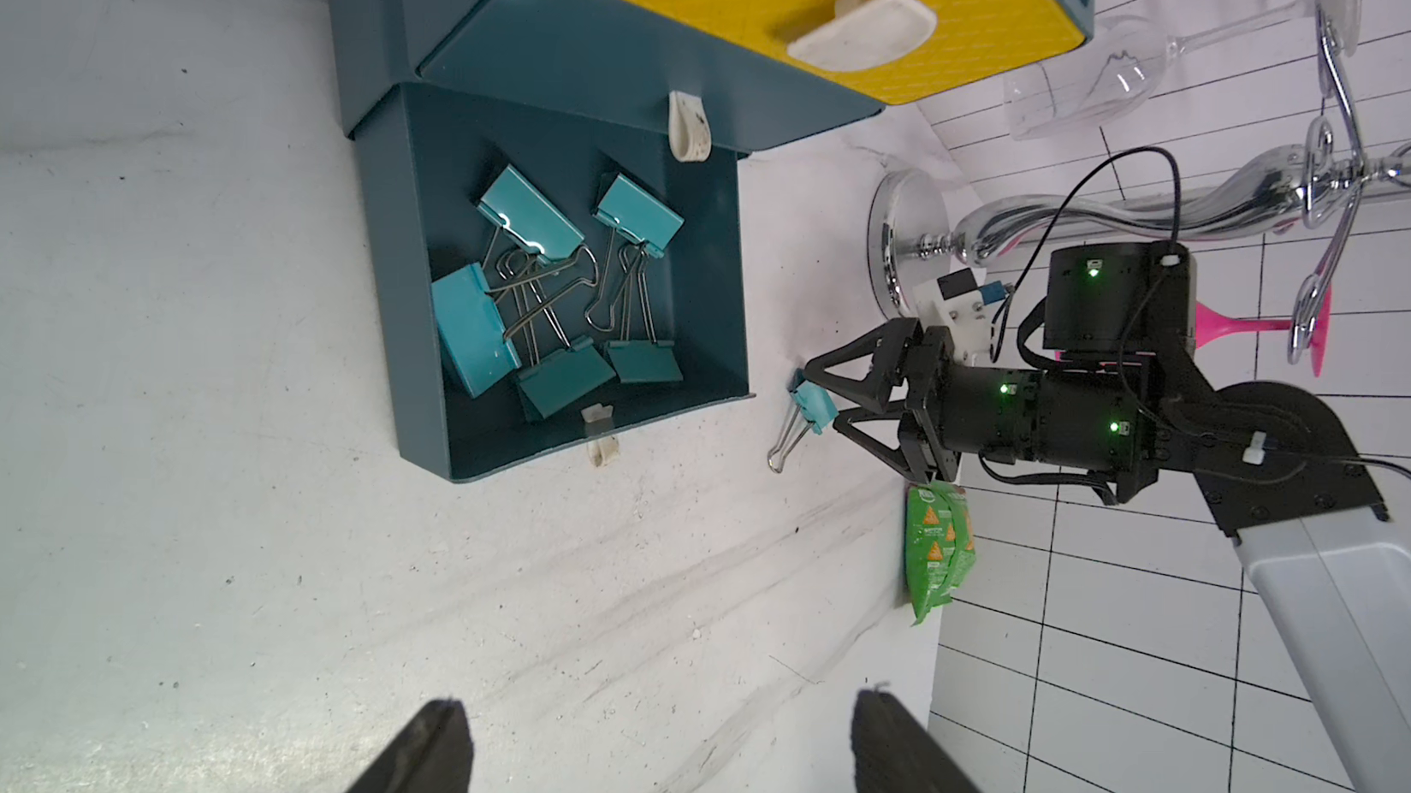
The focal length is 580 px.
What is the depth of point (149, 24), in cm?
20.2
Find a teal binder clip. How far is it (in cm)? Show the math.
Location: (516, 205)
Edge pixels: (491, 184), (569, 256)
Span in pixels = sqrt((569 - 491)**2 + (256 - 184)**2) = 106 px
Actual span ~ 5.1 cm
Distance = focal length * actual span / span in pixels = 580 * 5.1 / 106 = 27.9 cm
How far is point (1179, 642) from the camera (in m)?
0.619
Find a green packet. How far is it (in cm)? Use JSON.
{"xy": [938, 508], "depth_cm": 62.6}
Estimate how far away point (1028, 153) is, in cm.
68.2
